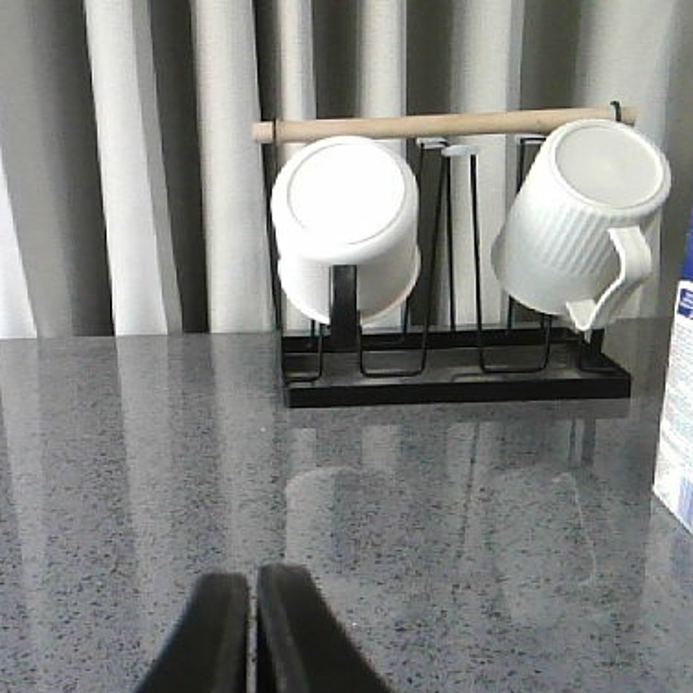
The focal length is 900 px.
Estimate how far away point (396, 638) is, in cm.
34.7
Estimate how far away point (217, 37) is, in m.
0.687
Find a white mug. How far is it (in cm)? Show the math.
Pixel: (572, 252)
Opposite edges: (547, 313), (631, 129)
Size in pixels = sqrt((631 - 547)**2 + (313 - 129)**2) = 202 px
Real size ~ 11.8 cm
Distance from the camera = focal length * real size / size in pixels = 900 * 11.8 / 202 = 52.6 cm
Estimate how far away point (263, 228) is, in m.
0.749
